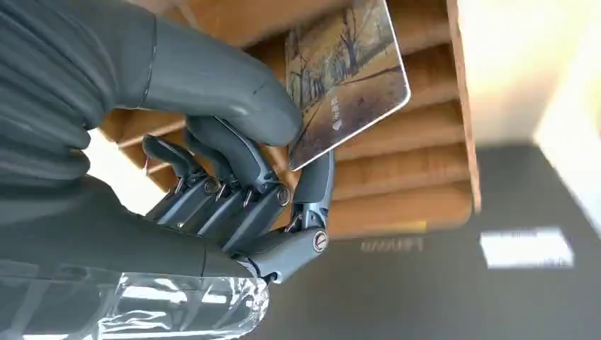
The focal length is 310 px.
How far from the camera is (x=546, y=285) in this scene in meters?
0.252

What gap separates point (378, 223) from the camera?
224 mm

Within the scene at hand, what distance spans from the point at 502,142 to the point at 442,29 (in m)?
0.304

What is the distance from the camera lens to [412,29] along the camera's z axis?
13.7 centimetres

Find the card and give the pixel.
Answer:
(343,71)

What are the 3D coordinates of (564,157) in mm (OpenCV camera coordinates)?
(346, -19, 399)

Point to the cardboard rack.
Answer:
(425, 135)

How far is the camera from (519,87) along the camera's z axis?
0.283 meters

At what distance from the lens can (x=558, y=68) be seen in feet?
0.854

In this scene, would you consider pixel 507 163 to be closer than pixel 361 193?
No

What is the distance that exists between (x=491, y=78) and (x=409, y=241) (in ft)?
0.565

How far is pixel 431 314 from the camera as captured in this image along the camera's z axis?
10.37 inches

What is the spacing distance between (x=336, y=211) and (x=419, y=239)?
0.428 ft

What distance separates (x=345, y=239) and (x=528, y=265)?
16.8 cm

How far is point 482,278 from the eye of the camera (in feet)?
0.890

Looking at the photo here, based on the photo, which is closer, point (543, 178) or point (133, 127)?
point (133, 127)

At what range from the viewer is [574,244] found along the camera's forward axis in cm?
26.9

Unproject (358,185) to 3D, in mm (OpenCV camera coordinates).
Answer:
(40, 9, 212)
